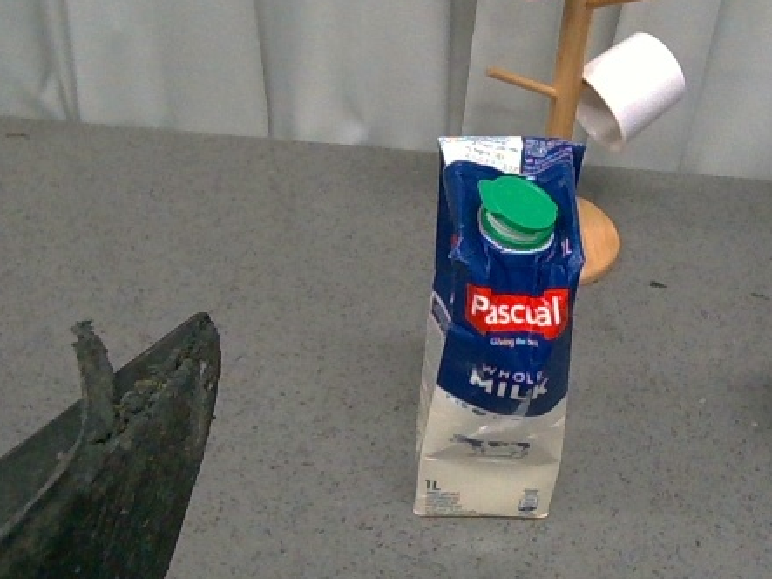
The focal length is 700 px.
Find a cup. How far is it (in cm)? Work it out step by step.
Location: (636, 79)
Opposite edges: (583, 124), (669, 51)
Span in the image = sqrt((669 - 583)^2 + (124 - 51)^2) = 113 px
Physical span ≈ 8.9 cm
Depth = focal length * physical span / span in the image = 700 * 8.9 / 113 = 55.1 cm
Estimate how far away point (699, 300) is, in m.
0.546
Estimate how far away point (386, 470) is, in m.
0.401
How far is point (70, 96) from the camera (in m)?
0.718
